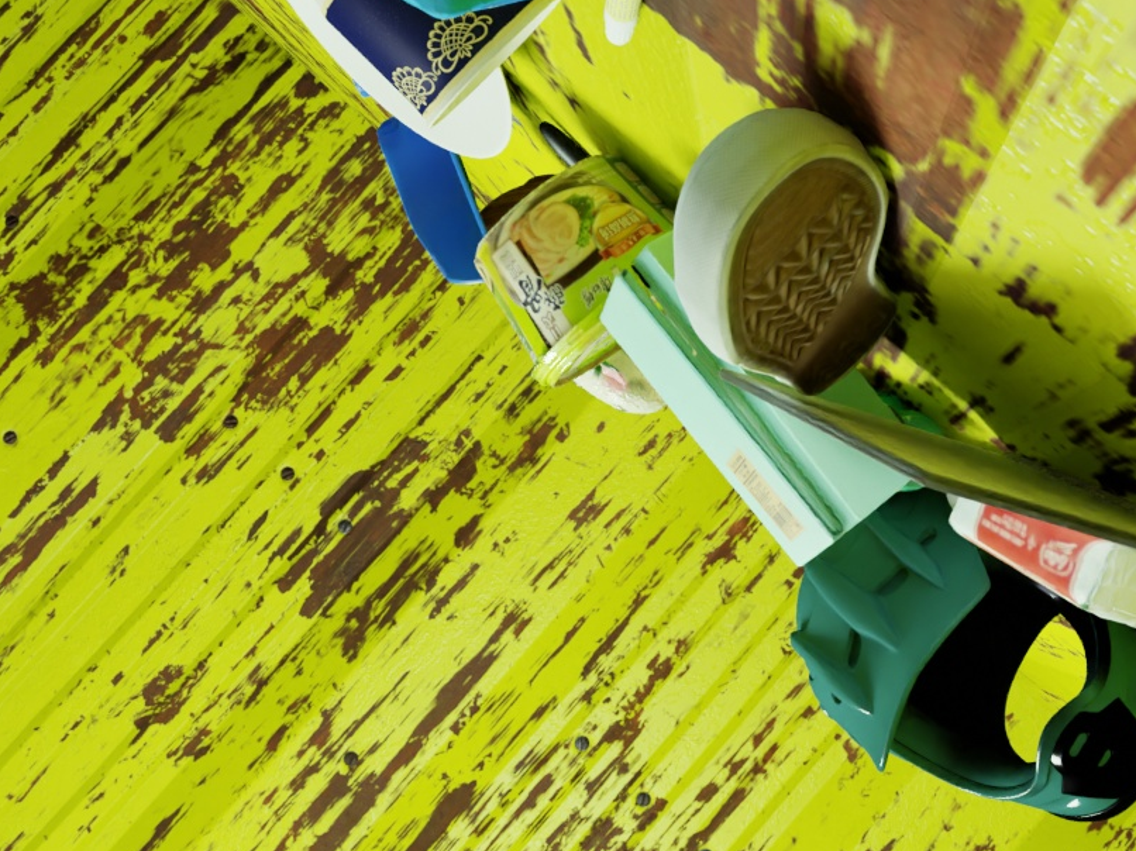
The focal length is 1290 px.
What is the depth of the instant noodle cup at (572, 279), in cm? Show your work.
Edge pixels: (498, 304), (668, 214)
Real size: about 12.5 cm
Apparent size = sqrt((668 - 498)^2 + (304 - 214)^2) = 192 px
Depth = focal length * real size / apparent size = 1290 * 12.5 / 192 = 84.0 cm
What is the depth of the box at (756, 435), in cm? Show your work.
Edge pixels: (647, 246), (868, 518)
Real size: about 19.5 cm
Apparent size = sqrt((868 - 647)^2 + (518 - 246)^2) = 350 px
Depth = focal length * real size / apparent size = 1290 * 19.5 / 350 = 71.9 cm
